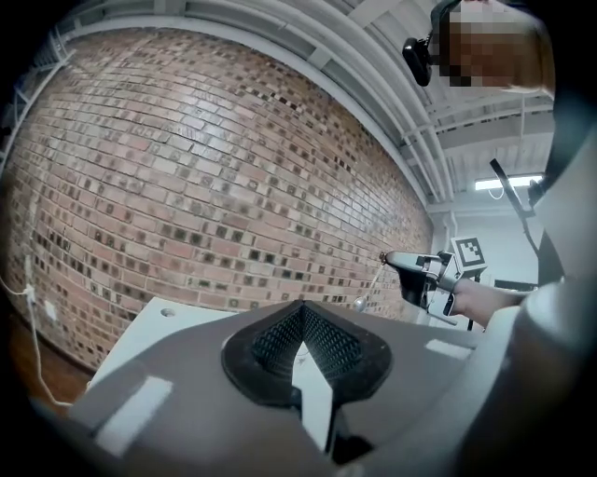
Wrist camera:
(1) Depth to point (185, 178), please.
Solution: Approximately 0.46 meters
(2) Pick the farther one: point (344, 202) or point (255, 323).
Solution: Point (344, 202)
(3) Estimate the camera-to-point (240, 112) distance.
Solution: Approximately 0.55 meters
